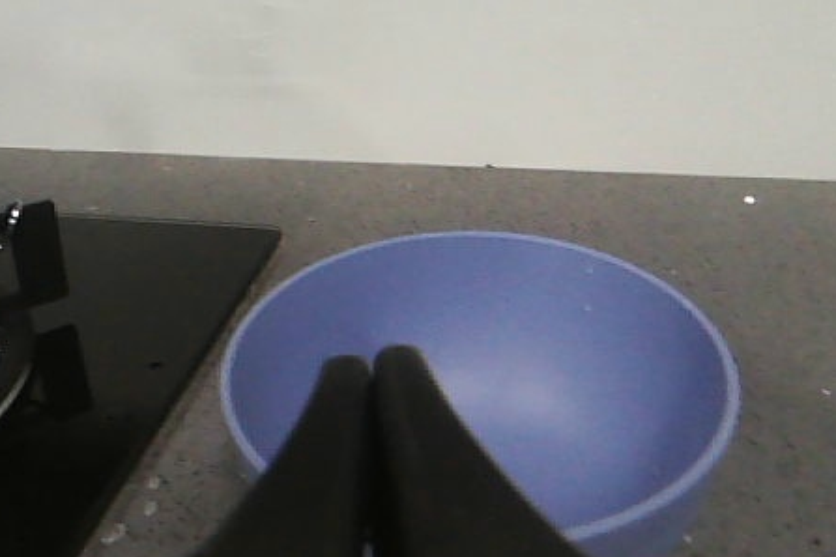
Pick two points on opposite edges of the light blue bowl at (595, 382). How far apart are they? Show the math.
Physical size ≈ 15.4 cm
Opposite edges: (251, 311), (723, 451)
Apparent size = √((723 - 251)² + (451 - 311)²) = 492 px
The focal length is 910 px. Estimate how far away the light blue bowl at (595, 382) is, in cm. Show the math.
Depth = focal length × physical size / apparent size = 910 × 15.4 / 492 = 28.5 cm
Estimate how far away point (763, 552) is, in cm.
28.9
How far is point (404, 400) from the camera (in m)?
0.097
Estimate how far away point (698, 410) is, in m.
0.263
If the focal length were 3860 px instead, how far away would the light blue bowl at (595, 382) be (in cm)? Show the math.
Depth = focal length × physical size / apparent size = 3860 × 15.4 / 492 = 120.8 cm
